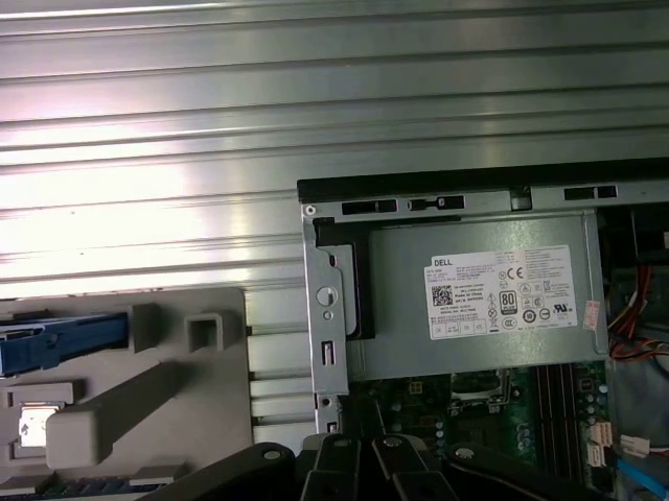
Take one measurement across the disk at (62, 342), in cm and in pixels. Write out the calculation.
Physical size: about 2.6 cm
Opposite edges: (60, 318), (65, 360)
Apparent size = sqrt((65 - 60)^2 + (360 - 318)^2) = 42 px
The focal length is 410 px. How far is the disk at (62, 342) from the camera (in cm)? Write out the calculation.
Distance = focal length * physical size / apparent size = 410 * 2.6 / 42 = 25.4 cm
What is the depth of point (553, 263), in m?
0.214
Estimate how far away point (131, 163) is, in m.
0.371
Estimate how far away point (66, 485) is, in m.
0.341
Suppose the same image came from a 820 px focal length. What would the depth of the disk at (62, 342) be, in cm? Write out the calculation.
Distance = focal length * physical size / apparent size = 820 * 2.6 / 42 = 50.8 cm
